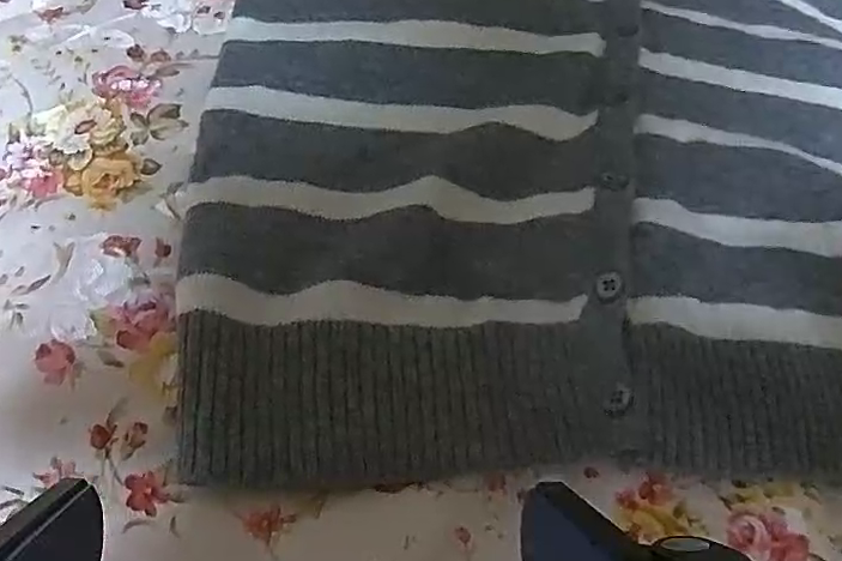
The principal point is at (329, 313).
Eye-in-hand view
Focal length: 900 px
Prompt: What translation vector, in inches, points from the camera to the ribbed hem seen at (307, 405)? Axes: x right, y down, z forward.
Response: 0.0, 1.1, 8.5

